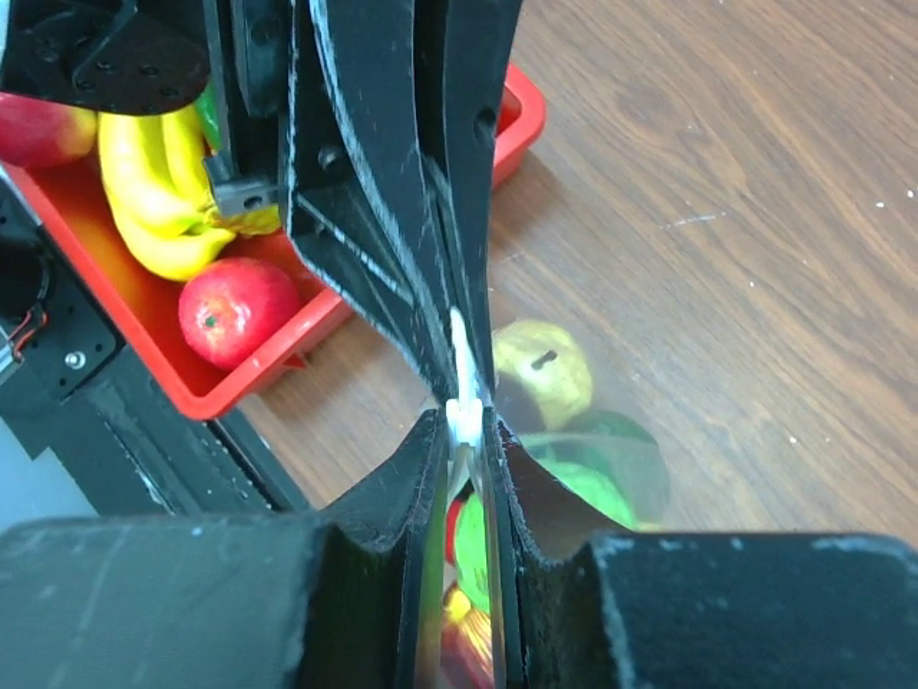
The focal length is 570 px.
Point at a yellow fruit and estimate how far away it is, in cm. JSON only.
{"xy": [132, 154], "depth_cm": 37.0}
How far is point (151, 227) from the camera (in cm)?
37.2
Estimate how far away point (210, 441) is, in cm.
42.2
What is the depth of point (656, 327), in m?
0.39
